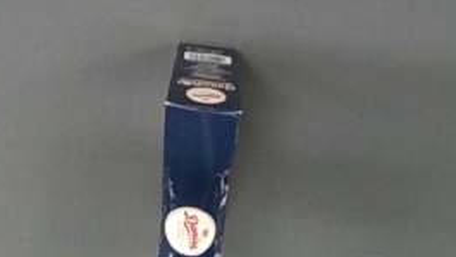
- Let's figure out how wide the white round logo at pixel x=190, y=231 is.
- Maybe 28mm.
